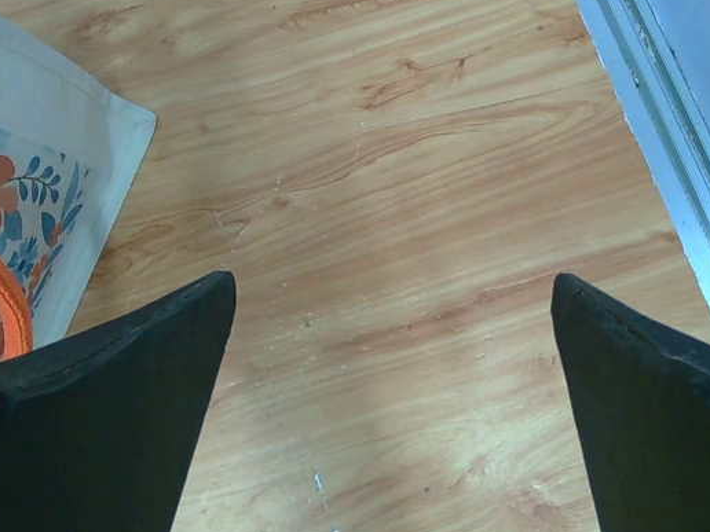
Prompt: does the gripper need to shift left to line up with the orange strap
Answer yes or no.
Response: yes

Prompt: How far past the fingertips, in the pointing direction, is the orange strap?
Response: about 0.043 m

